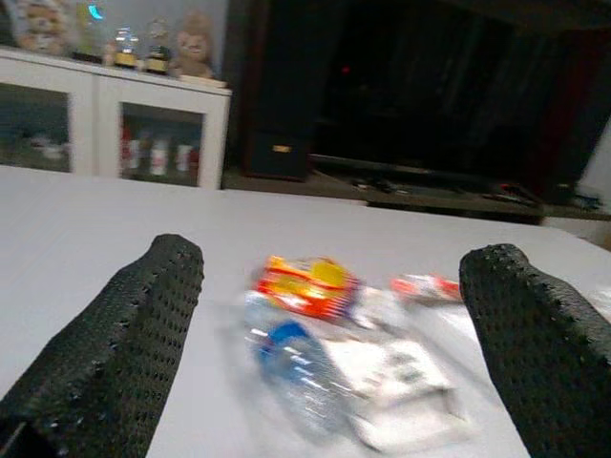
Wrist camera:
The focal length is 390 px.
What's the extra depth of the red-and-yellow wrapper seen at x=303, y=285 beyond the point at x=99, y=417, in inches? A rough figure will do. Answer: 17
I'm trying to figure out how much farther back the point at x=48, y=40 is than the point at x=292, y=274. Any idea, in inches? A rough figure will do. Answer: 27
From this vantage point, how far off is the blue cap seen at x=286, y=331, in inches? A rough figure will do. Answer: 14
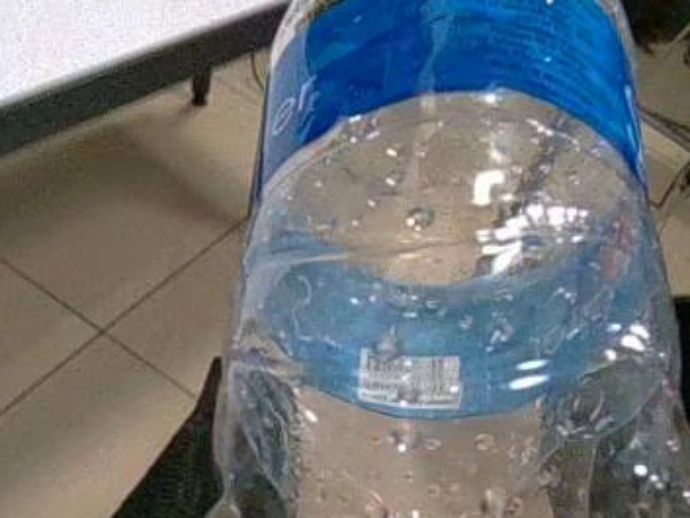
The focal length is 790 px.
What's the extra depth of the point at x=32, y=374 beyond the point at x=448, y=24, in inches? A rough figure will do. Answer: 34
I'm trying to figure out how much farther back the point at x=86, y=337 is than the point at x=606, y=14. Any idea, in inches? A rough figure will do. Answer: 35
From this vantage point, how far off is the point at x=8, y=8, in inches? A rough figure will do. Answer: 9
